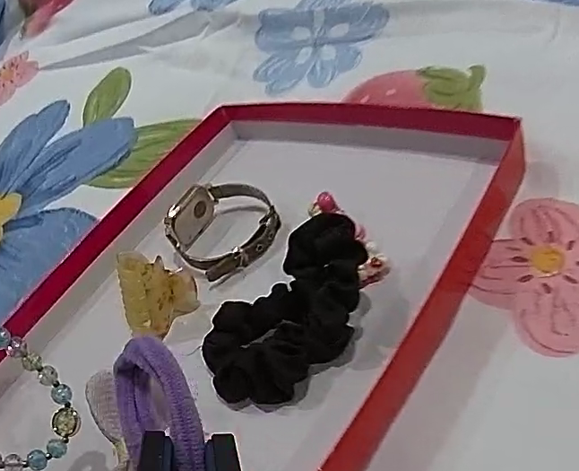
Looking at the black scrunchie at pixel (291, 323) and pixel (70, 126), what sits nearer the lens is the black scrunchie at pixel (291, 323).
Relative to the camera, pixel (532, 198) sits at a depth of 24.6 centimetres.
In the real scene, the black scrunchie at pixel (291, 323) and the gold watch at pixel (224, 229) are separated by 10.2 centimetres, point to point.
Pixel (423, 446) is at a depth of 18.1 centimetres.
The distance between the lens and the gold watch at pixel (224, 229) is 31.1 centimetres.
